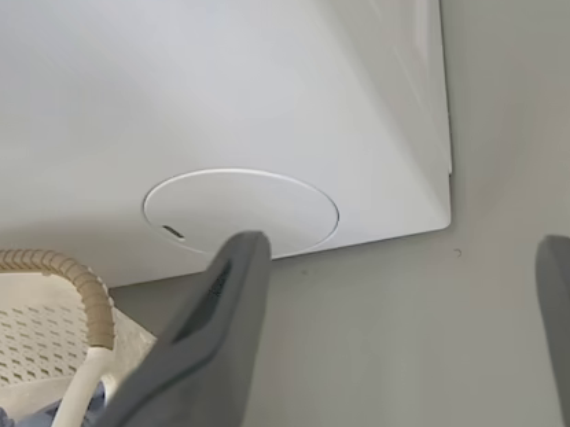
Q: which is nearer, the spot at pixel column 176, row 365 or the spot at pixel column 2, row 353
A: The spot at pixel column 176, row 365.
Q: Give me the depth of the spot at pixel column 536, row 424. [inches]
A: 13.1 inches.
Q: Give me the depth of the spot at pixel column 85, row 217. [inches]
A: 15.6 inches.
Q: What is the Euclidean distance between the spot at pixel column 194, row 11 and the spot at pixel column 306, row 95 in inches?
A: 2.5 inches.
